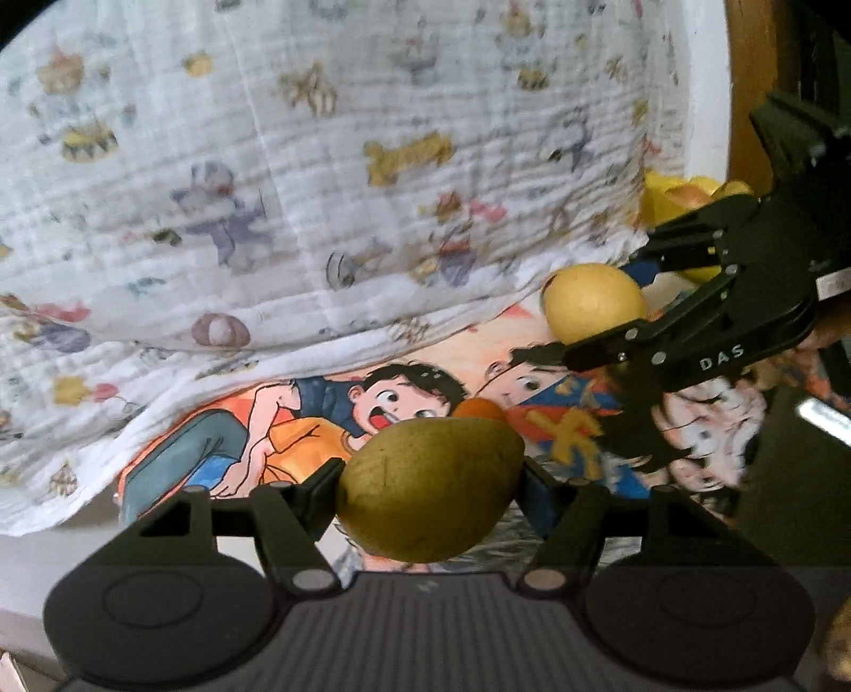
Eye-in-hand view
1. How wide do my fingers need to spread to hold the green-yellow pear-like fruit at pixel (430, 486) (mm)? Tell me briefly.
Something like 60 mm.
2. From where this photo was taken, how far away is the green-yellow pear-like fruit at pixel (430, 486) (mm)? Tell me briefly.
Close to 117 mm.
